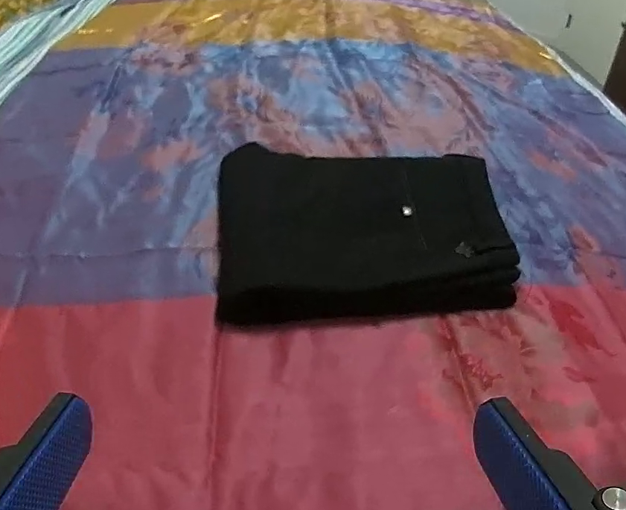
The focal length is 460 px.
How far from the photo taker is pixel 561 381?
0.380 metres

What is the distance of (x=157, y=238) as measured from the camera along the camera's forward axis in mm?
483

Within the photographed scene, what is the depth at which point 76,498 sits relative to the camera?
271 mm

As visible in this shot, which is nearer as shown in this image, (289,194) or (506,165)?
(289,194)

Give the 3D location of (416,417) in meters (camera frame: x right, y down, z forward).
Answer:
(0.086, 0.132, 0.352)

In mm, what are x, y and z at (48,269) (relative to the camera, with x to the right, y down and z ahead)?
(-282, 14, 435)

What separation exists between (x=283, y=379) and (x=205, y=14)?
99.7 centimetres

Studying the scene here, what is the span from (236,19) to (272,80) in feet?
1.263

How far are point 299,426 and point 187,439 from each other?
3.48 inches

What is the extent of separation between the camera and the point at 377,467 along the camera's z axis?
0.319 meters

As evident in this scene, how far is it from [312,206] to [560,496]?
1.396 feet

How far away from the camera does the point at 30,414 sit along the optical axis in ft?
1.042

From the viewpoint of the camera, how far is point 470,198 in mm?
494

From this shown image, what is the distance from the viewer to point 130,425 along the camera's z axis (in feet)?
1.074

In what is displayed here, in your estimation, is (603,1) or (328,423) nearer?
(328,423)

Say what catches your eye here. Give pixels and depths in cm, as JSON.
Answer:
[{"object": "colourful striped quilt", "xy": [211, 414], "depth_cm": 34.5}]

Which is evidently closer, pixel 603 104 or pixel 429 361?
pixel 429 361

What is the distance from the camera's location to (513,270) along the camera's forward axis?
442mm
